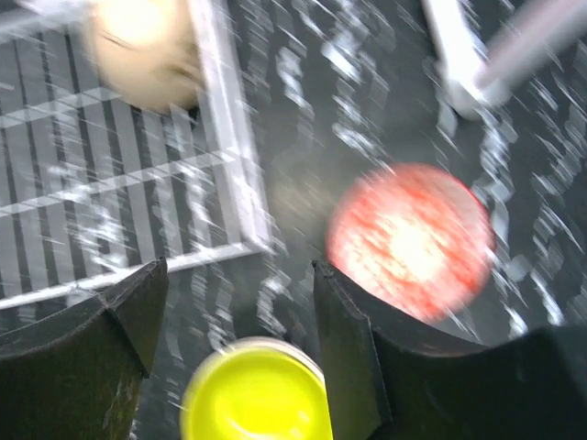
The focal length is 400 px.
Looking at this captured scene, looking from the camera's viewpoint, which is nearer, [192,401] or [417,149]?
[192,401]

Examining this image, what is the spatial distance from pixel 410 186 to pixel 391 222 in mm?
31

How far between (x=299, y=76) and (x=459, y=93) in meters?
0.15

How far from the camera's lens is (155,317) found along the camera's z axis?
126 millimetres

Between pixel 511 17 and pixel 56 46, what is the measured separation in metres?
0.47

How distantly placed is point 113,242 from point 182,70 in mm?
189

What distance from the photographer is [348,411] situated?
9.5 centimetres

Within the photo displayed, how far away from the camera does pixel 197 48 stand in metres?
0.31

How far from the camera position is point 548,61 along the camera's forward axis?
399mm

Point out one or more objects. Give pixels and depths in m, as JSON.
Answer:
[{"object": "red-patterned bowl", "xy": [410, 240], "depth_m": 0.320}]

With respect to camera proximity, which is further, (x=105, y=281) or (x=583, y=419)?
(x=105, y=281)

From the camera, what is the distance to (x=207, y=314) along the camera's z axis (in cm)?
38.5

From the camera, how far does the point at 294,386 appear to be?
32.8cm

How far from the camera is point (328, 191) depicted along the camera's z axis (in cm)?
39.3

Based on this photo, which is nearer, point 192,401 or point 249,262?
point 192,401

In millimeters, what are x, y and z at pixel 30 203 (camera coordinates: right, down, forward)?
(-277, -17, 395)

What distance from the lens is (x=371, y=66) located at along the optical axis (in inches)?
15.81

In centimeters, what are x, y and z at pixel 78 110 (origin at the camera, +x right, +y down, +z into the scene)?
(-22.8, -11.6, 40.1)
